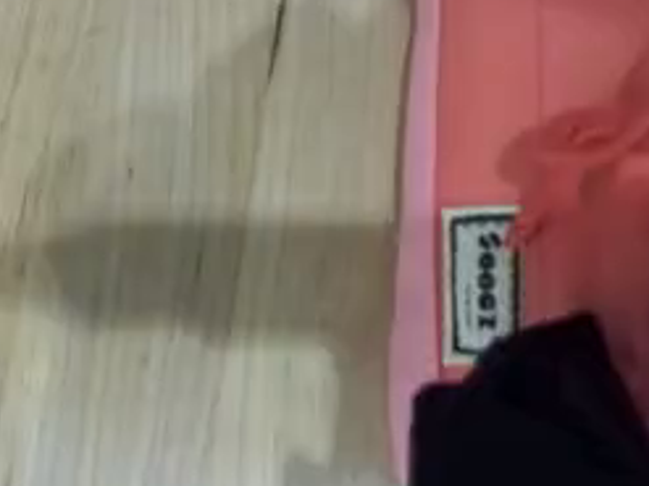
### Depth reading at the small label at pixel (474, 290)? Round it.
0.20 m

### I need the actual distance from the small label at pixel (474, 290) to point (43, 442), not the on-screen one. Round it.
0.13 m

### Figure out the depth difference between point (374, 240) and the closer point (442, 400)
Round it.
0.11 m

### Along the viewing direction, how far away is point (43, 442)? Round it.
0.26 m

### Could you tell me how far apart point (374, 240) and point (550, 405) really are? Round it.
0.11 m

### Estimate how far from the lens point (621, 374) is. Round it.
0.17 m

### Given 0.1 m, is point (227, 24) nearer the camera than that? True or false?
False

